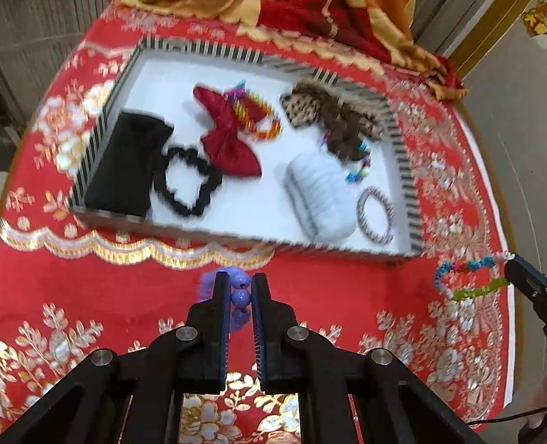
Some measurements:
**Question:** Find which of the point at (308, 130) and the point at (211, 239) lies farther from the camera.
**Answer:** point at (308, 130)

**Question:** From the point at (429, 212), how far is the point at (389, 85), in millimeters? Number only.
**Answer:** 247

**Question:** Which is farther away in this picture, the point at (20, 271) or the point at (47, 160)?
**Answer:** point at (47, 160)

